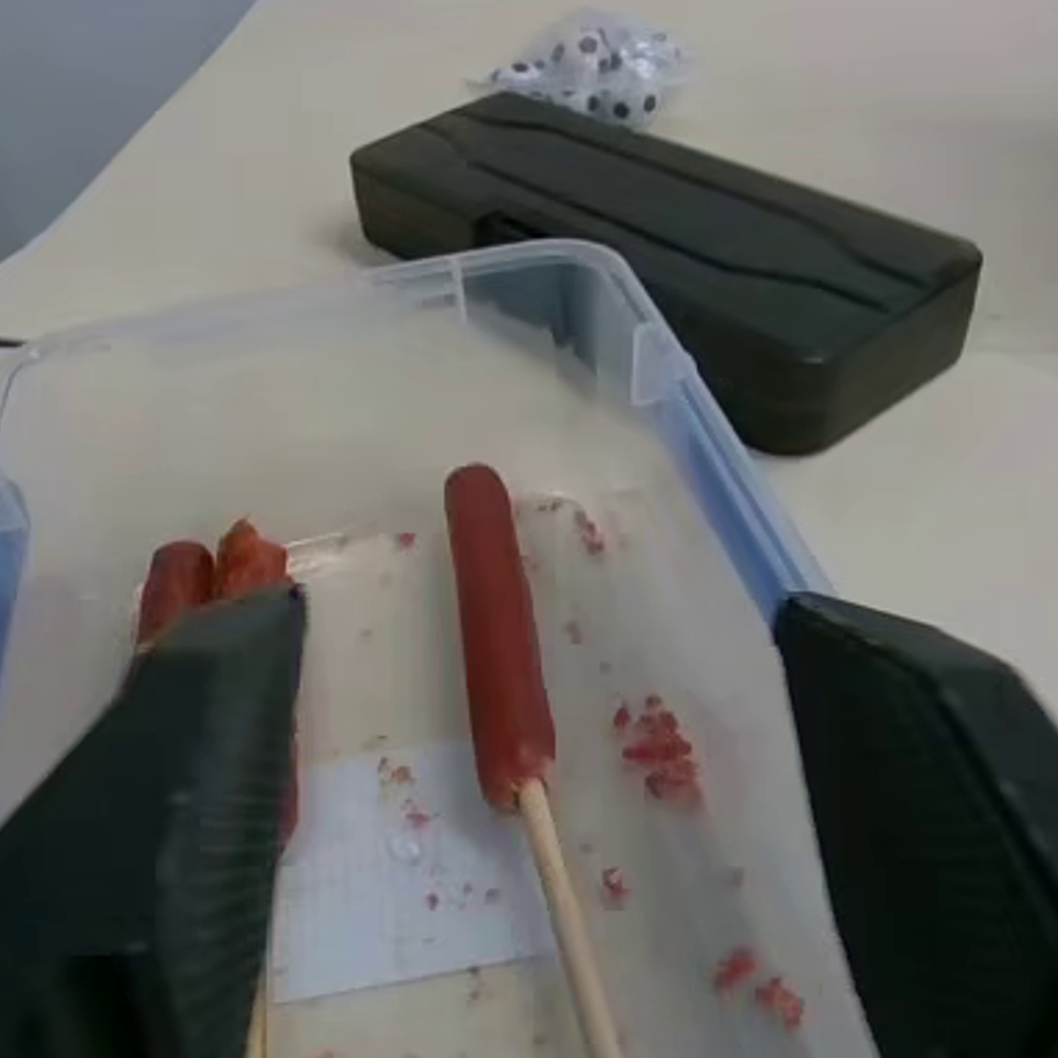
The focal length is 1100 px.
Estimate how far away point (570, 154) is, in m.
0.375
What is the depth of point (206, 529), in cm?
27.5
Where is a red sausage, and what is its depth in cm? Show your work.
Pixel: (506, 692)
Opposite edges: (461, 640), (535, 629)
Size in the image = √((535 - 461)² + (640 - 629)²) = 75 px
True size ≈ 1.5 cm
Depth = focal length × true size / size in the image = 1100 × 1.5 / 75 = 22.0 cm
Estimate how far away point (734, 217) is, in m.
0.319
